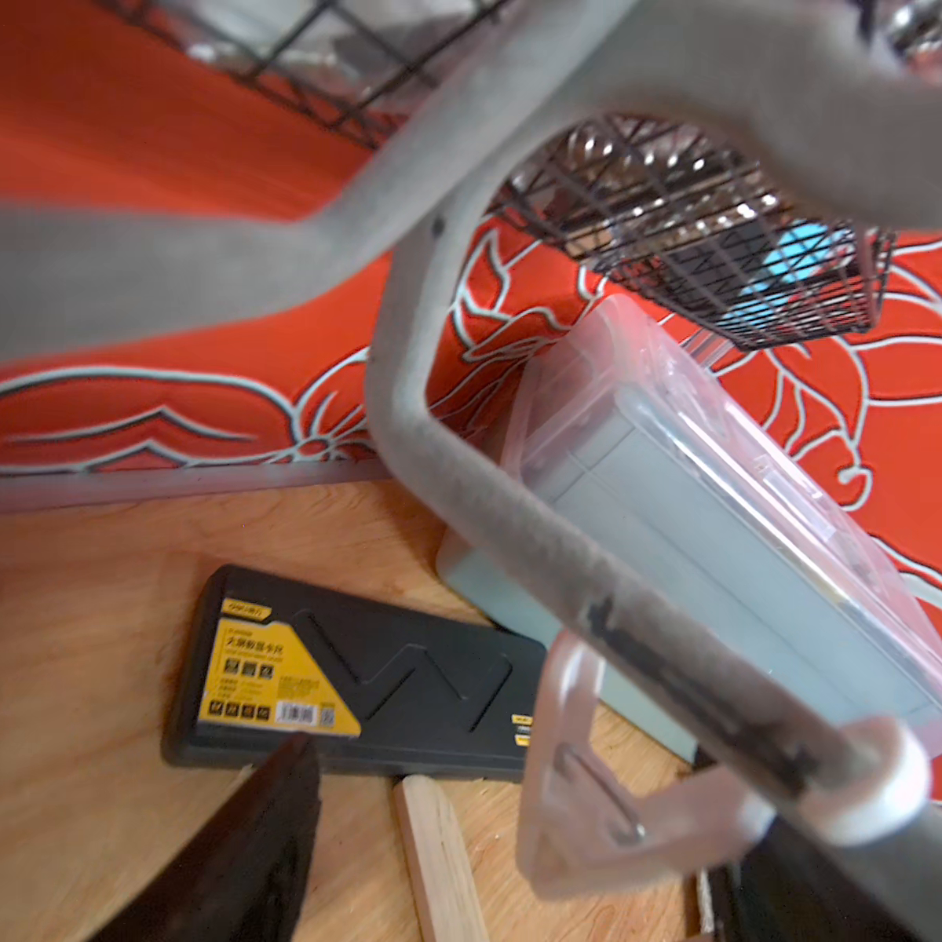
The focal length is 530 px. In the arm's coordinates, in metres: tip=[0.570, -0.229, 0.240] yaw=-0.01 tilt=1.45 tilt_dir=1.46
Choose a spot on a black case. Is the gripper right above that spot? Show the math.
Black case: pixel (438, 681)
Where the gripper would land: (502, 754)
Offset right in the image ≈ 0.091 m (as if seen from straight overhead; perspective puts the point's pixel left of the landing spot)
Offset up in the image ≈ 0.141 m
Image right, in the arm's axes = (cos(yaw), sin(yaw)) = (cos(-0.01), sin(-0.01)) = (1.000, -0.010)
Image up, in the arm's axes = (-sin(yaw), cos(yaw)) = (0.010, 1.000)
Move = offset right * image right + offset up * image up = 0.091 * (1.000, -0.010) + 0.141 * (0.010, 1.000) = (0.092, 0.140) m
New position = tip + move = (0.570, -0.229) + (0.092, 0.140) = (0.662, -0.089) m
Distance to move = sqrt(0.092^2 + 0.140^2) = 0.168 m
Lined up (within 0.02 m)? 0.168 >= 0.02, so no
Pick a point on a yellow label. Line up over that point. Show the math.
Yellow label: pixel (270, 688)
Where the gripper would land: (502, 754)
Offset right in the image ≈ -0.004 m
Offset up in the image ≈ 0.102 m
Image right, in the arm's axes = (cos(yaw), sin(yaw)) = (cos(-0.01), sin(-0.01)) = (1.000, -0.010)
Image up, in the arm's axes = (-sin(yaw), cos(yaw)) = (0.010, 1.000)
Move = offset right * image right + offset up * image up = -0.004 * (1.000, -0.010) + 0.102 * (0.010, 1.000) = (-0.003, 0.102) m
New position = tip + move = (0.570, -0.229) + (-0.003, 0.102) = (0.567, -0.127) m
Distance to move = sqrt((-0.003)^2 + 0.102^2) = 0.102 m
Lined up before moving (within 0.02 m)? 0.102 >= 0.02, so no
